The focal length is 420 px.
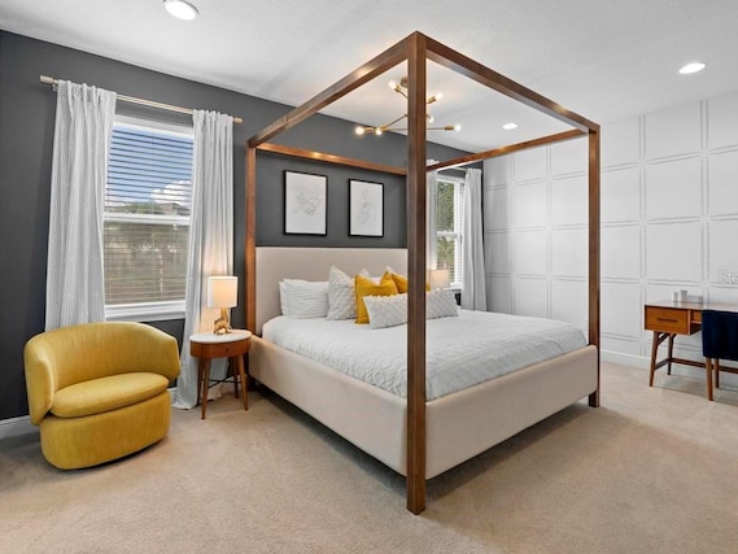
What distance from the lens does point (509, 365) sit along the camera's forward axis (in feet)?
8.31

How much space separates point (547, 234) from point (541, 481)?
11.7 ft

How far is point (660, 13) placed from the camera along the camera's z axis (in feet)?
8.00

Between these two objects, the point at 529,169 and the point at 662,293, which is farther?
the point at 529,169

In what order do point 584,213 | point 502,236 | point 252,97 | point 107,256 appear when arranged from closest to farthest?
point 107,256 < point 252,97 < point 584,213 < point 502,236

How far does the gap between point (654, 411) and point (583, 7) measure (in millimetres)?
2856

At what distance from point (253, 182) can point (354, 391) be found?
2.17 m

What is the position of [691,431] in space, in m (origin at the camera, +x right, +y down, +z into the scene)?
(2.19, 1.05, 2.78)

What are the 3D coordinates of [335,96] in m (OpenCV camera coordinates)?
(-0.19, -1.04, 2.41)

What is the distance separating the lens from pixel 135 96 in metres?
3.23

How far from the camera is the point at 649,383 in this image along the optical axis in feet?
12.4

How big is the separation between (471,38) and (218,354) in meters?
2.82

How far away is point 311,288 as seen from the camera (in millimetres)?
3791

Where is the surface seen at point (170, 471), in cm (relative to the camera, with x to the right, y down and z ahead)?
(-110, 108, 236)

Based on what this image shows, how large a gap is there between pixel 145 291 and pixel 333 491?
89.3 inches

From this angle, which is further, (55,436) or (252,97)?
(252,97)

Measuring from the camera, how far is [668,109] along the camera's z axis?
403cm

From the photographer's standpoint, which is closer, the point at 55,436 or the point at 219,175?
the point at 55,436

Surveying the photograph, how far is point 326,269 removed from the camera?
4165 millimetres

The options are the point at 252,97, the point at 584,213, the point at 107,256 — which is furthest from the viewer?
the point at 584,213

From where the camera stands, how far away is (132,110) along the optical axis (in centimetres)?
322

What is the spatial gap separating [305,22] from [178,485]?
2772mm

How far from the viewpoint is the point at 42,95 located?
9.49 ft
